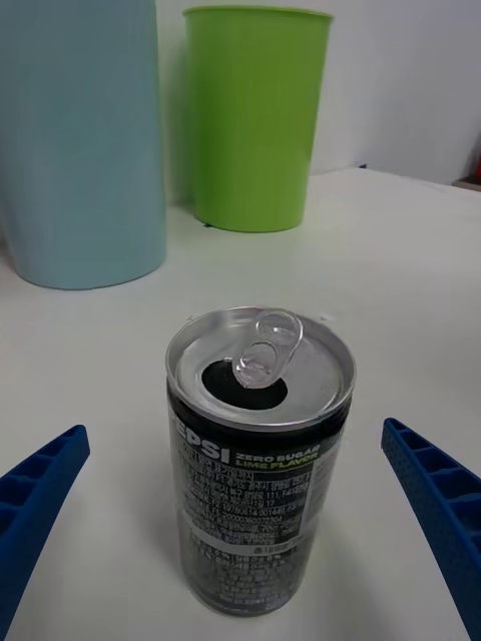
Does the green bin at 255,92 surpass 6cm in width?

Yep

how long is the can at 256,424 actually, not in the image

About 11.0cm

What width must the gripper clear to close on the can at 256,424?

About 4.7cm

How much distance lies between the green bin at 255,92 and the light blue bin at 80,161, point to point?

About 20.9cm

